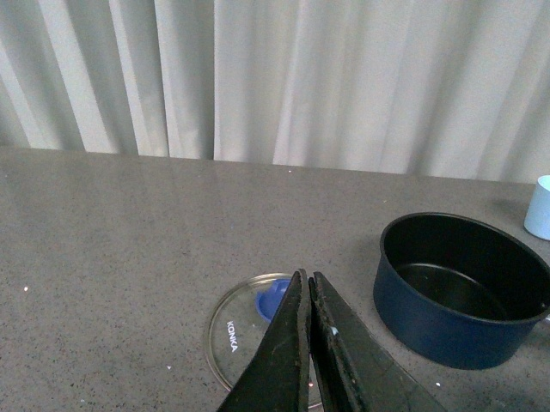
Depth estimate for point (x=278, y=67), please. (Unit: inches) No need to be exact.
25
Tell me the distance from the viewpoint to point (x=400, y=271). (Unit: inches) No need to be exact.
18
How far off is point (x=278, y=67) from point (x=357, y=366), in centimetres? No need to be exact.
64
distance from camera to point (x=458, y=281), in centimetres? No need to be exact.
44
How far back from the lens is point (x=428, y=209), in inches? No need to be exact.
24
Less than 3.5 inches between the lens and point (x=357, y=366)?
Yes
